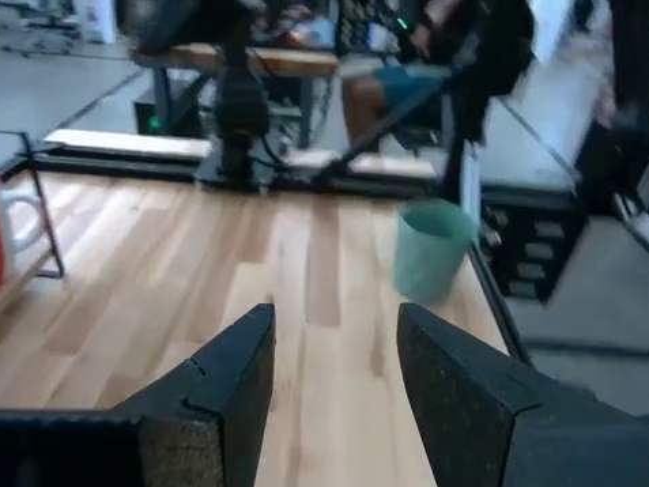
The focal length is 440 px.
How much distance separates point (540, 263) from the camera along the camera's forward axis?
0.797 m

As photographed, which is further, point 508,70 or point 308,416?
point 508,70

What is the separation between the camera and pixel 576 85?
4.943 meters

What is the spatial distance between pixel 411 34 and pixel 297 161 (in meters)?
1.387

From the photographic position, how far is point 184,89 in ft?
6.519

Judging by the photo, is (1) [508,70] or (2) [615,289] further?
(2) [615,289]

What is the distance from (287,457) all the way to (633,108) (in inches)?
27.72

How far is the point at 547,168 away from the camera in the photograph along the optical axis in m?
3.169

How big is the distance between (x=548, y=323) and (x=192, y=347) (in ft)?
5.796

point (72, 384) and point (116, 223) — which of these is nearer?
point (72, 384)

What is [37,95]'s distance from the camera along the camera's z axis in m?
3.717

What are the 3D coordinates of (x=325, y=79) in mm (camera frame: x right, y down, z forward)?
(3, -649, 1751)

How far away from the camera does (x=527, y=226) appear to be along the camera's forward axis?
0.763m

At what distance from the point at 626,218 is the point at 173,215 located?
74.8cm

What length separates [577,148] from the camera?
325.7 centimetres

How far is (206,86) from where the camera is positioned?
2484 mm

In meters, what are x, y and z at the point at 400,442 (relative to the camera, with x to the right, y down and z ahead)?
(0.066, 0.174, 0.385)

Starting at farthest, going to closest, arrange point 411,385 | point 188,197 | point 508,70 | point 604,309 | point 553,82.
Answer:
point 553,82 > point 604,309 > point 188,197 > point 508,70 > point 411,385

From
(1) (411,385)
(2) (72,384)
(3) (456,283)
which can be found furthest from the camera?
(3) (456,283)

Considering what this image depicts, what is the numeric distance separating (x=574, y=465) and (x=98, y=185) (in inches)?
30.83

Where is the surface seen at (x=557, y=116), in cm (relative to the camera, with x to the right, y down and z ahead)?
(208.0, -114.0, 404.2)

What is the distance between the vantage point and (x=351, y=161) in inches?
28.38

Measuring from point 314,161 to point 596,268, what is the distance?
197.1 cm
